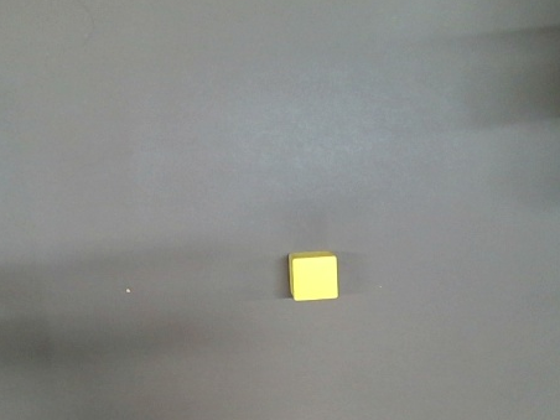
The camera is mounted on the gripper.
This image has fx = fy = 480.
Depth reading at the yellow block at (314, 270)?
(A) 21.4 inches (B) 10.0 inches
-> A
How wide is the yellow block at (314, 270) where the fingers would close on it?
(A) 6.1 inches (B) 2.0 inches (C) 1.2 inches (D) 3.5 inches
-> B
